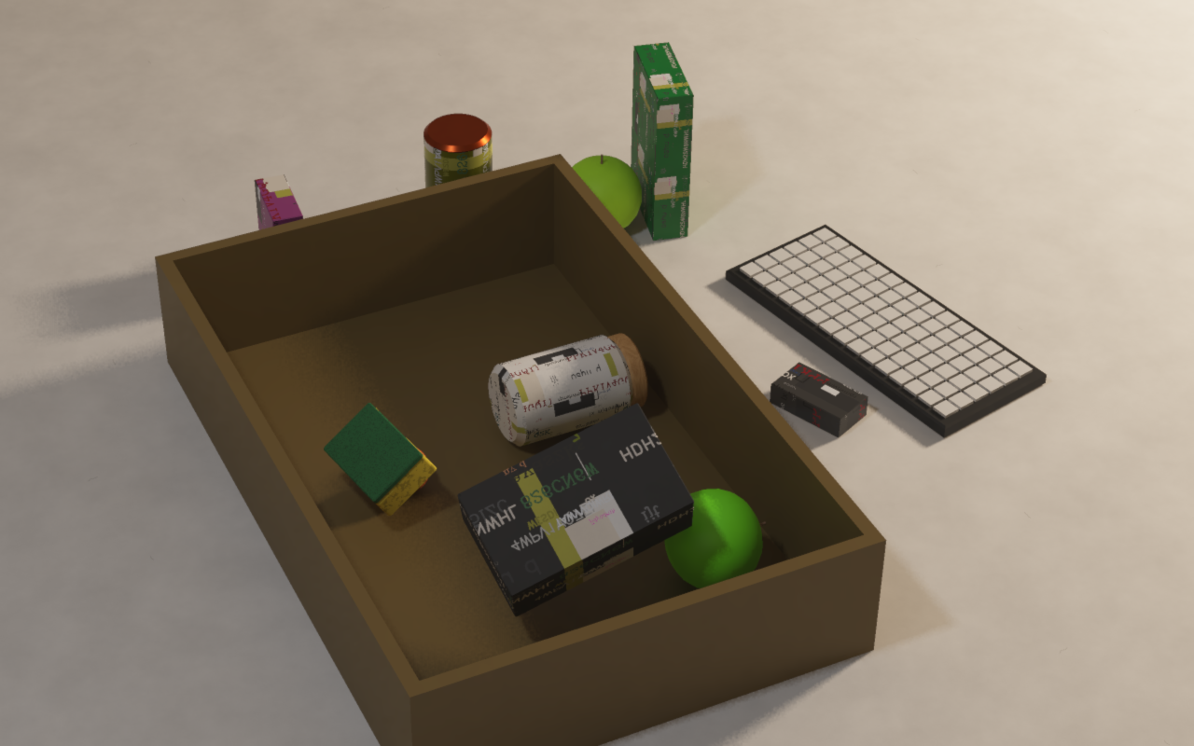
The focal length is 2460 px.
(1) Calculate the distance from the keyboard at column 886, row 329 to the spot at column 1097, row 545. (in metres) Number only.
Solution: 0.3
(2) Which one is more in the foreground, the box at column 576, row 509 or the keyboard at column 886, row 329?
Solution: box
(3) Need to know if the spot at column 115, row 197 is further from the camera than the jar at column 566, row 388.
Solution: Yes.
(4) The spot at column 1097, row 545 and the spot at column 431, row 94: which one is nearer to the camera?
Solution: spot at column 1097, row 545
